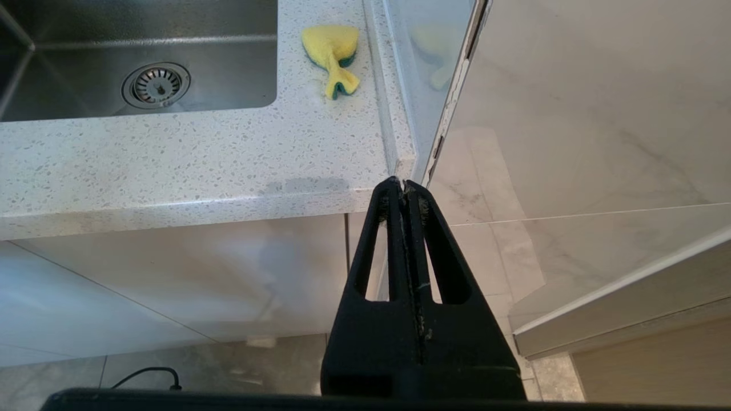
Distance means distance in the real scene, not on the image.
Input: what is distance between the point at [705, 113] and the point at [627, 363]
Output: 829 mm
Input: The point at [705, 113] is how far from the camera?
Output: 229 mm
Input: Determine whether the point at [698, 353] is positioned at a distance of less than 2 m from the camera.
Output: yes
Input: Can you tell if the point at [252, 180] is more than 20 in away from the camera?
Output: no
